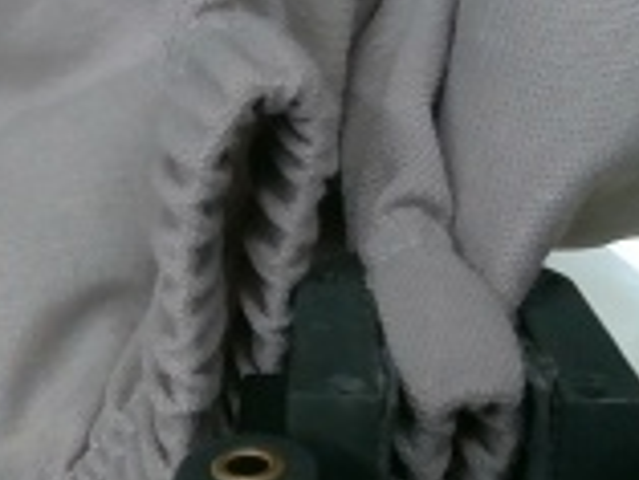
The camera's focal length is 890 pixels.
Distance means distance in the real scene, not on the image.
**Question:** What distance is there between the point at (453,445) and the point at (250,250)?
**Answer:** 3.1 centimeters

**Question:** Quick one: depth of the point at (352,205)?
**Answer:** 10.4 centimeters

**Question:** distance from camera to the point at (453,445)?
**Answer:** 8.6 centimeters

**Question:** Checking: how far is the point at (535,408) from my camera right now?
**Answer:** 8.2 centimeters

